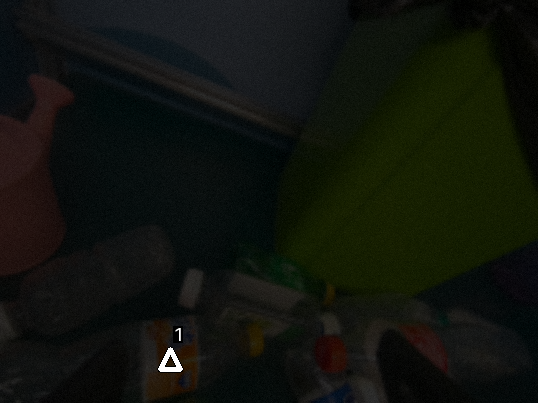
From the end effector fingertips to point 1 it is 14.8 cm.
